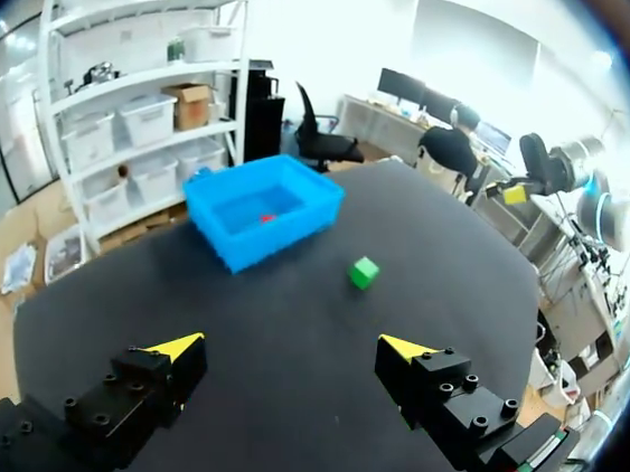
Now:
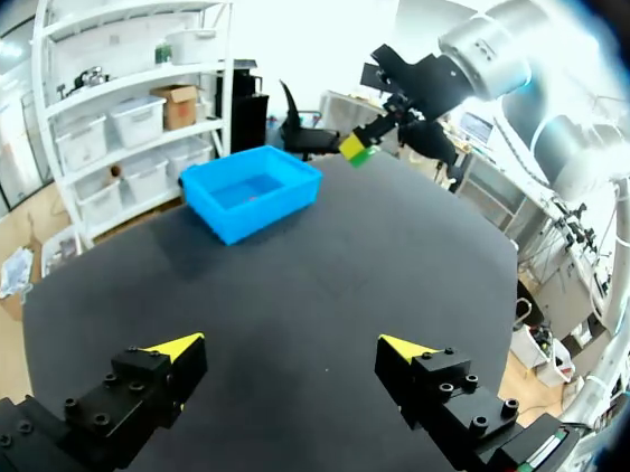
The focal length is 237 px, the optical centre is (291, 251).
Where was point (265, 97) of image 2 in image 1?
[281, 100]
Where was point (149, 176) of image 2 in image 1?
[158, 177]
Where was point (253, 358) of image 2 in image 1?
[258, 411]
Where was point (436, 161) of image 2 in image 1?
[456, 173]
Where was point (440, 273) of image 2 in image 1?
[465, 307]
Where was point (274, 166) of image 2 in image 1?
[290, 178]
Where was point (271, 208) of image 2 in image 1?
[285, 231]
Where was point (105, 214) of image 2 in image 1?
[112, 214]
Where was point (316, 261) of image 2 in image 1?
[334, 295]
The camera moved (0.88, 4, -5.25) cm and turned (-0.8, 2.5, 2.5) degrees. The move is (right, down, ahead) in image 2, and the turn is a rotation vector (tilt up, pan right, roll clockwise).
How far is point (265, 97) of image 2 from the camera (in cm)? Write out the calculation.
Match in image 1: (281, 100)
Lens distortion: too large to triangulate
Depth by eye: about 152.2 cm
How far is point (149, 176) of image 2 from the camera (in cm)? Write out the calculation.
Match in image 1: (158, 177)
Lens distortion: too large to triangulate
Depth by eye: about 122.1 cm
